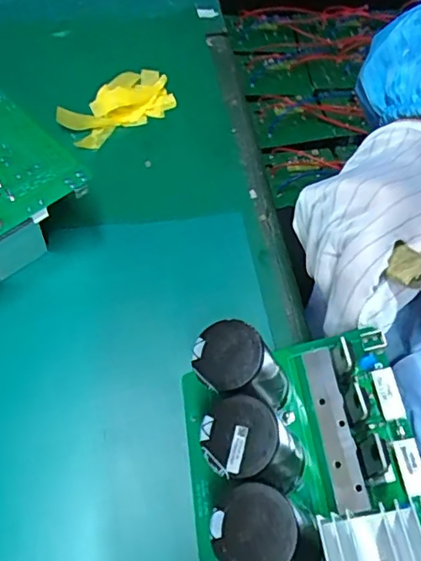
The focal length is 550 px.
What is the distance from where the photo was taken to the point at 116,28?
0.486 m

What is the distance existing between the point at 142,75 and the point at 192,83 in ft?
0.139

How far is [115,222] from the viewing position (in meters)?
0.370

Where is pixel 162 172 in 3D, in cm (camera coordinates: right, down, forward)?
(-3.5, -8.0, 39.7)

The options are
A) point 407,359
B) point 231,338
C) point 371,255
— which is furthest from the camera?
point 407,359

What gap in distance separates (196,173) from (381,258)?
166 mm

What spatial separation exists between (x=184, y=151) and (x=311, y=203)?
0.131 meters

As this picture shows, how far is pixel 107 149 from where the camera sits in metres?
0.407

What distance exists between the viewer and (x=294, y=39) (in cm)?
97.9

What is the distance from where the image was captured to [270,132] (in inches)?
33.84

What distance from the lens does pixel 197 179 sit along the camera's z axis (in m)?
0.395

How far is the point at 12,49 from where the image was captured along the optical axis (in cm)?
47.9

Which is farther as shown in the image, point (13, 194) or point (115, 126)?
point (115, 126)

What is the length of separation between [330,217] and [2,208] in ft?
0.602

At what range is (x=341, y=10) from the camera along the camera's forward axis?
3.335 ft

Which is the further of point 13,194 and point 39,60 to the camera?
point 39,60

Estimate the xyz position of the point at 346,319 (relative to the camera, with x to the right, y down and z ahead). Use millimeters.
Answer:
(73, 20, 296)

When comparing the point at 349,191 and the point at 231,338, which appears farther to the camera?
the point at 349,191

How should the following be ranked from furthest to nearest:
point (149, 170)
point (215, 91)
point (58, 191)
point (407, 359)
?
point (215, 91), point (149, 170), point (407, 359), point (58, 191)

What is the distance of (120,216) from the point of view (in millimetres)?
373

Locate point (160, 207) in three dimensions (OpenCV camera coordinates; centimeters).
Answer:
(-3.5, -5.1, 37.9)

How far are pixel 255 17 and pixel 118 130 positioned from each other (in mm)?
720

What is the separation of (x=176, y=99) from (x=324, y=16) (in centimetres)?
72.7
